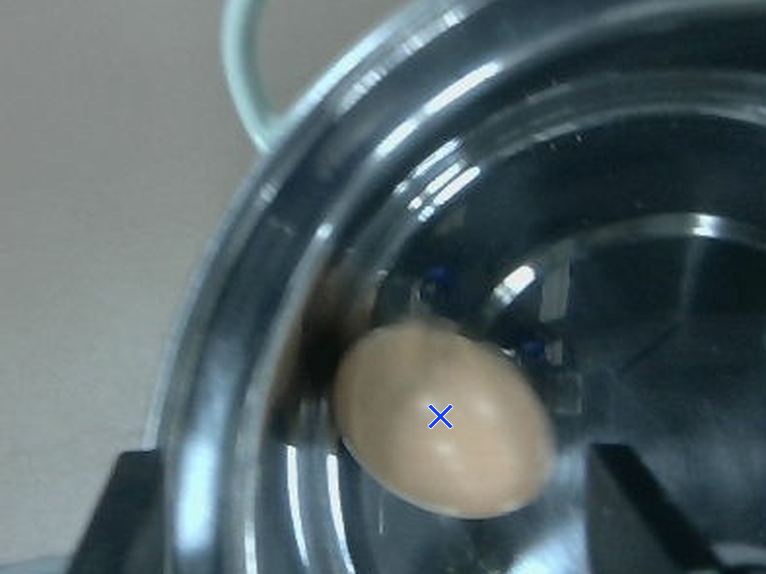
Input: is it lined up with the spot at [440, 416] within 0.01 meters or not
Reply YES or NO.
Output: NO.
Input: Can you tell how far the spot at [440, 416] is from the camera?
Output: 0.225 meters.
